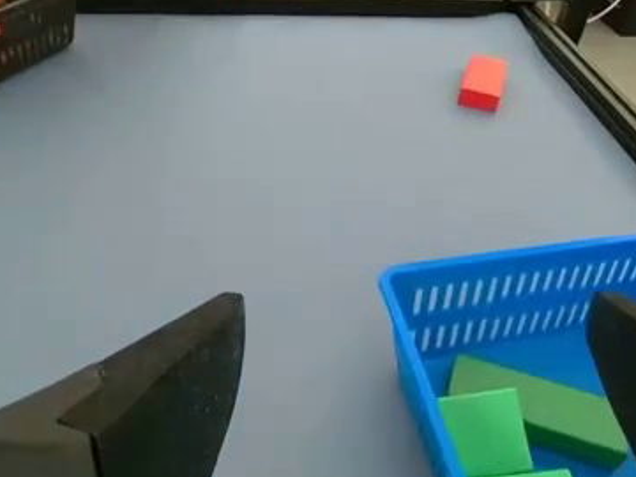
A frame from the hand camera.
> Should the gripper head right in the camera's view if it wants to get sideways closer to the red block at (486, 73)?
yes
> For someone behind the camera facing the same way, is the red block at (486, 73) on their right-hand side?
yes
